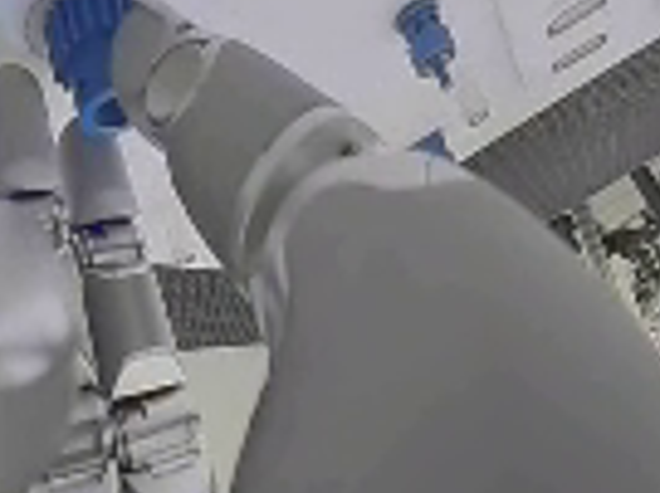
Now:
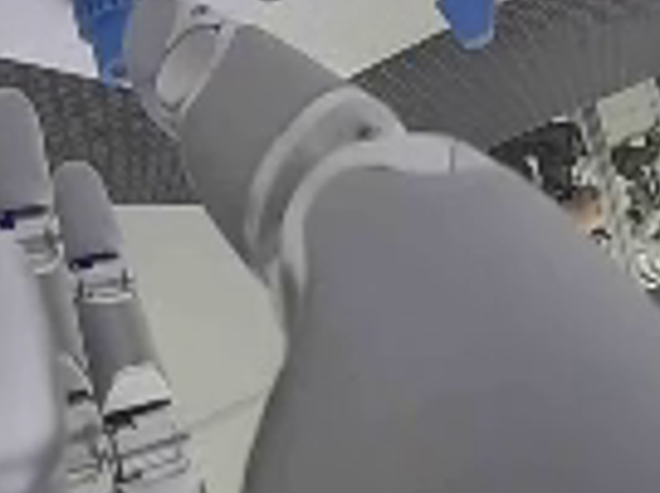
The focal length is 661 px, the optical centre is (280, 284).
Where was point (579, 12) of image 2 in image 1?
[536, 150]
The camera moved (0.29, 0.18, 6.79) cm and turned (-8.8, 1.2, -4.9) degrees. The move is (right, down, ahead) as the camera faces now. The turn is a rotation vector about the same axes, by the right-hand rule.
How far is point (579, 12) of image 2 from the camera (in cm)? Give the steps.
Match in image 1: (536, 150)
Lens distortion: too large to triangulate
Depth ≈ 32.7 cm
